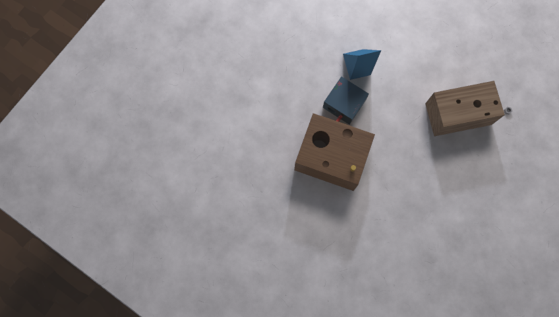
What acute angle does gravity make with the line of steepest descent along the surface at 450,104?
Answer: 90°
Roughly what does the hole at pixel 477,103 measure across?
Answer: 16 mm
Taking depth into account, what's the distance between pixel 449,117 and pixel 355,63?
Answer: 200 mm
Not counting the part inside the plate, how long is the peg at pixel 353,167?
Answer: 14 mm
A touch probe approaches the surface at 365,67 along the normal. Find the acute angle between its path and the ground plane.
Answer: 0°
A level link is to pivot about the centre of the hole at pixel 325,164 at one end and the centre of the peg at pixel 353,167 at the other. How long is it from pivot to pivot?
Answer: 49 mm
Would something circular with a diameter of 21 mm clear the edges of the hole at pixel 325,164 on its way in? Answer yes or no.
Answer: no
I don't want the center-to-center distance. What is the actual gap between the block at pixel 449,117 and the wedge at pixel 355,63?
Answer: 121 mm
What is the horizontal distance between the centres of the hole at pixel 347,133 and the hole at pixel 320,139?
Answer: 50 mm
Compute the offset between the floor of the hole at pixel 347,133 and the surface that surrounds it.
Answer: 7 mm
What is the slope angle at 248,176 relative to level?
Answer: 0°
